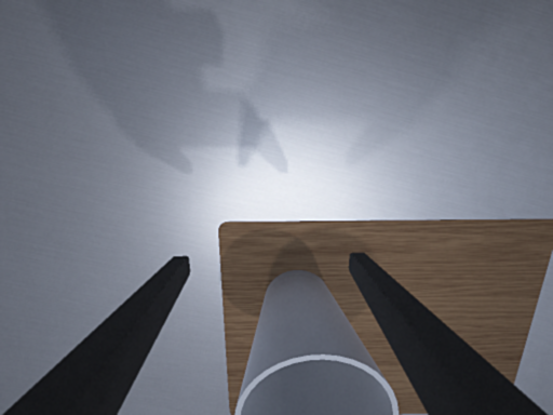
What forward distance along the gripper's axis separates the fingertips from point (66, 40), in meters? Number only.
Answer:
0.121
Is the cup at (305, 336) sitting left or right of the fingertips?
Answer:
right
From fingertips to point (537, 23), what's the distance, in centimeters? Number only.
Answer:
27.5
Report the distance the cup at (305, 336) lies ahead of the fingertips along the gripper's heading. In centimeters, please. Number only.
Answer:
1.5
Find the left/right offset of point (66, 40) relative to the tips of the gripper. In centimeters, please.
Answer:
left: 15.3
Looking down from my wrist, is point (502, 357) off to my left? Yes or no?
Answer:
No
